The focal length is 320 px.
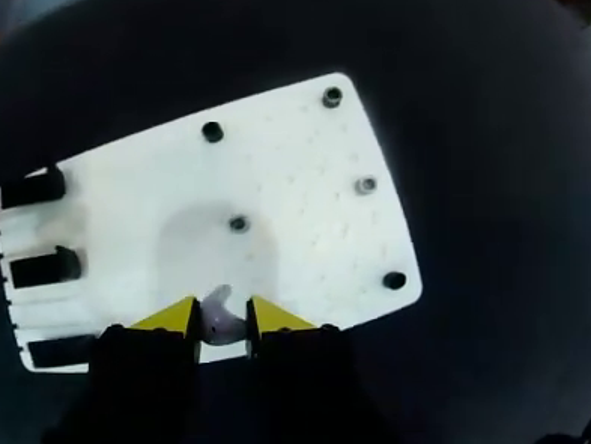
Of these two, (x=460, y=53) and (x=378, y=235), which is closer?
(x=378, y=235)

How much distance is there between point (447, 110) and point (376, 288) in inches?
5.28

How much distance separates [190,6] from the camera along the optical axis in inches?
8.03

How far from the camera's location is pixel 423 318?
190mm

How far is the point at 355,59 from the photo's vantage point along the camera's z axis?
204mm

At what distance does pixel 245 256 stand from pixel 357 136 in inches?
3.94

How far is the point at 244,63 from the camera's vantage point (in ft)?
0.656

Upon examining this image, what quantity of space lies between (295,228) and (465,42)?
21.3 cm

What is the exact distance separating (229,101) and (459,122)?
166mm

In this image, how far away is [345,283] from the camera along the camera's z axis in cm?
18.5

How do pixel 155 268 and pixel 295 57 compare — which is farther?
pixel 295 57

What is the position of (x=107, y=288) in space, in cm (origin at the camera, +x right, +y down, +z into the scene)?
(-11.8, 4.6, 17.7)

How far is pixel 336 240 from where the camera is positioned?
0.187 m

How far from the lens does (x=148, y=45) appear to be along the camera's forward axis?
0.650ft

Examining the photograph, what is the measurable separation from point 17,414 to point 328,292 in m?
0.287

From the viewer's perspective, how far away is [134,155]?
185mm

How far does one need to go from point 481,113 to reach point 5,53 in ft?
1.493

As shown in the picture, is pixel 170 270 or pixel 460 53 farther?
pixel 460 53

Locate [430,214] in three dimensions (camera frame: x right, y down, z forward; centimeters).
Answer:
(8.9, -0.3, 19.6)

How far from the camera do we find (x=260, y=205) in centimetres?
18.6

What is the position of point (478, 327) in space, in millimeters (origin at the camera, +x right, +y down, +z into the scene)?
(132, 77, 191)
